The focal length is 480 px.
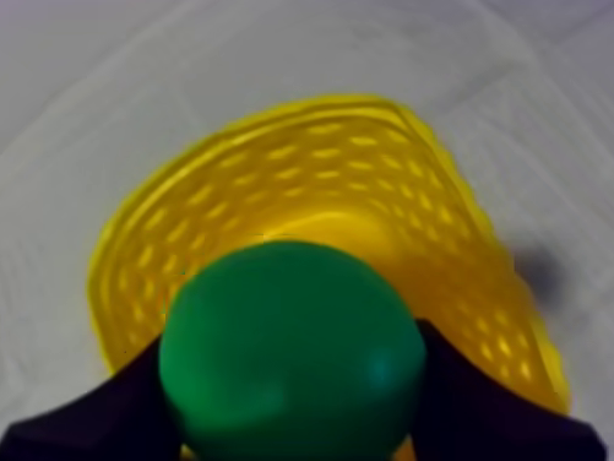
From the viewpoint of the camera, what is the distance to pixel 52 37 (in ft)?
1.192

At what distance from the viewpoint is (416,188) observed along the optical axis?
25.2 cm

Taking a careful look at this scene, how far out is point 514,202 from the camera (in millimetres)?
298

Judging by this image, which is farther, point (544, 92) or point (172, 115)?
point (172, 115)

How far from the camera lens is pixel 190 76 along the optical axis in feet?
1.234

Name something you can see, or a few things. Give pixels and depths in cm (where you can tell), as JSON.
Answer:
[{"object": "yellow basket", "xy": [295, 184], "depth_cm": 29.0}, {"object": "green pear", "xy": [292, 347]}]

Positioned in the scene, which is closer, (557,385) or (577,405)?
(557,385)

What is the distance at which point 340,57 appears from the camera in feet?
1.178

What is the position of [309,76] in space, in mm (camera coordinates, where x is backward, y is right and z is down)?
(-357, 2, -119)

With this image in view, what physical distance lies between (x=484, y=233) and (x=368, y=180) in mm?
106

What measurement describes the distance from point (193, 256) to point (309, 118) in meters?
0.112

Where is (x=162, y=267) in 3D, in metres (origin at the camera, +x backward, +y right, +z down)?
(-0.262, -0.082, 0.021)

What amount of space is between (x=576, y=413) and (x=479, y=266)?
0.437ft

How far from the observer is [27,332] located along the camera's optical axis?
1.071 ft

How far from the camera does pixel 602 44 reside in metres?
0.329

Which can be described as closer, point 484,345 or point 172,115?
point 484,345

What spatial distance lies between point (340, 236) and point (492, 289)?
122 mm

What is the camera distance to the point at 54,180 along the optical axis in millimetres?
368
